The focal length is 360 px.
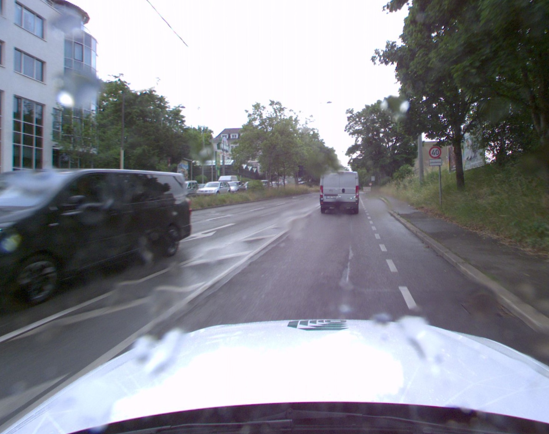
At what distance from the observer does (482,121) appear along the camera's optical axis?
17.5 metres

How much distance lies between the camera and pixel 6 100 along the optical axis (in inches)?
1037

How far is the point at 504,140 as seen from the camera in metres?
16.3

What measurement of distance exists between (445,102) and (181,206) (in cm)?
1450

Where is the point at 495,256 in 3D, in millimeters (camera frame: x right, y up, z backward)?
(4117, -733, -6389)

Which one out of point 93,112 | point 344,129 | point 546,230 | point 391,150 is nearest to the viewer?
point 546,230

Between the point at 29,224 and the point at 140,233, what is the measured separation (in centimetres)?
233

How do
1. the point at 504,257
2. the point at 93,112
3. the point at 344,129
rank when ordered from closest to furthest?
the point at 504,257, the point at 93,112, the point at 344,129

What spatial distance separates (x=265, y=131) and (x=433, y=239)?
35250 mm

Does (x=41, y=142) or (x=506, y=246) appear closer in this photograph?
(x=506, y=246)

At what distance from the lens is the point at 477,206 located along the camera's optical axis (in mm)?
10627

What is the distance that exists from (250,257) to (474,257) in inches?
170

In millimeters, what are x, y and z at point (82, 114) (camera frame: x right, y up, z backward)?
(-15601, 8437, -30749)

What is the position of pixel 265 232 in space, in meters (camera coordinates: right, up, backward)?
(-0.21, -0.44, -11.26)

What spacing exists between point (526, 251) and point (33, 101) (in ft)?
109

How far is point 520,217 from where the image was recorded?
25.8 feet

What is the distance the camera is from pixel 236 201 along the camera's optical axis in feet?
97.6

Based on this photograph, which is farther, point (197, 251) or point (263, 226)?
point (263, 226)

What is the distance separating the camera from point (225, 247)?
870 centimetres

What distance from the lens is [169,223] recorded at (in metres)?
8.12

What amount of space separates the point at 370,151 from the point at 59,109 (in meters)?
41.6

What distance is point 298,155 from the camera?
48.9 metres

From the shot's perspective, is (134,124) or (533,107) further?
(134,124)
